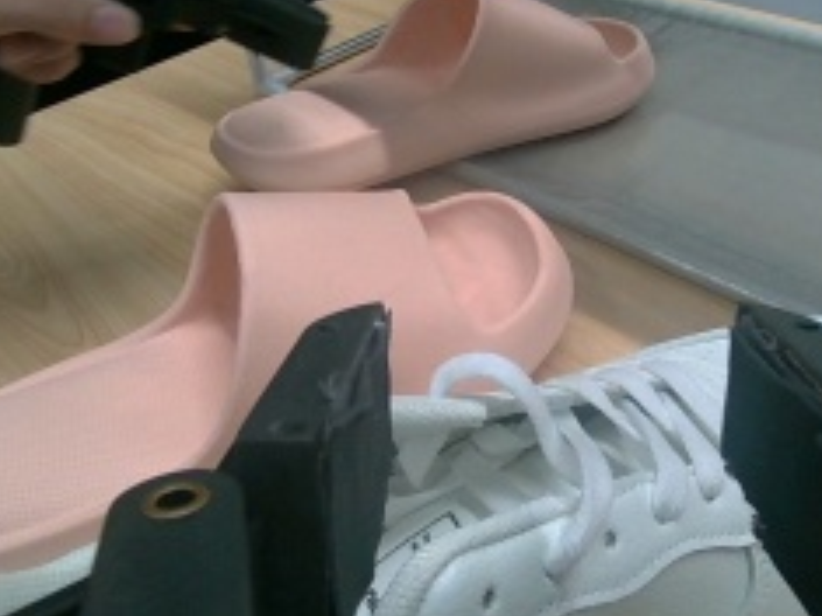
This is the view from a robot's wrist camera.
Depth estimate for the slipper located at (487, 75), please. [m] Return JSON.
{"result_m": 0.400}
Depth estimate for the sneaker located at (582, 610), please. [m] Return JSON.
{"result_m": 0.146}
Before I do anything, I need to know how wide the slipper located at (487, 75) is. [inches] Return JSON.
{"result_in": 3.5}
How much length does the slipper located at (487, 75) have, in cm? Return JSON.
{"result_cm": 23.7}
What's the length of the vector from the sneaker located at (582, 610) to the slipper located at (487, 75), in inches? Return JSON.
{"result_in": 12.4}
